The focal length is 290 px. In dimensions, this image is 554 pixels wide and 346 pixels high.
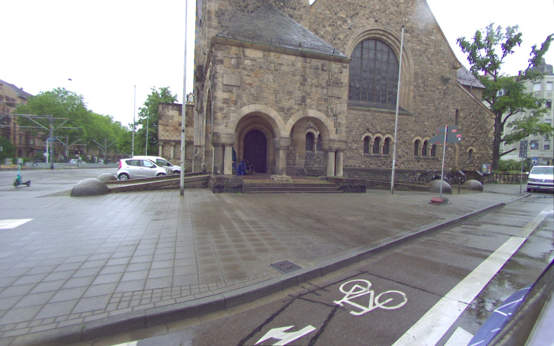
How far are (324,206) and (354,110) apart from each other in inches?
636

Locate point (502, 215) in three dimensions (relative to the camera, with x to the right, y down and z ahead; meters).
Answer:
(7.75, 1.49, 9.69)

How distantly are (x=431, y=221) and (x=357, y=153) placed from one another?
1666 centimetres

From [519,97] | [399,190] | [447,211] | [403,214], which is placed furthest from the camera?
[519,97]

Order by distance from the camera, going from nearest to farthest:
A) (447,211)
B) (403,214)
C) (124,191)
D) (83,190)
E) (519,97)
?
(403,214), (447,211), (83,190), (124,191), (519,97)

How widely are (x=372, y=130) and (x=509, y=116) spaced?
121 feet

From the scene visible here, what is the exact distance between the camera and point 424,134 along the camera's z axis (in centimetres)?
2574

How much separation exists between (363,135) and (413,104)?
19.3 ft

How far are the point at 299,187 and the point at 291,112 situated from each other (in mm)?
3778

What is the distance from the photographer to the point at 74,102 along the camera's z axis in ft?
262

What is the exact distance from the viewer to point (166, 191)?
12.0 m

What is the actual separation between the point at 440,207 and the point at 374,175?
45.8 feet

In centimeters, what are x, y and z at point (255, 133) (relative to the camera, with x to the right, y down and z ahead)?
(-128, -249, 2026)

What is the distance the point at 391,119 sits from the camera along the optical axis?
2493 centimetres

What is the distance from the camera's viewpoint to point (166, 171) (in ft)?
65.2

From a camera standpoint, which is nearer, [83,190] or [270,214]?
[270,214]

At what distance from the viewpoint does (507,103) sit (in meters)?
43.1

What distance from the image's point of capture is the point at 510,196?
16.5 m

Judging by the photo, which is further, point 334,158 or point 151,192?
point 334,158

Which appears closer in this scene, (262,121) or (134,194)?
(134,194)

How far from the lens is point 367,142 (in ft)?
80.0

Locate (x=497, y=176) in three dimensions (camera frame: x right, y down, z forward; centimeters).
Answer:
(2343, 70, 2987)

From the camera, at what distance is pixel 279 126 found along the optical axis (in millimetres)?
14058
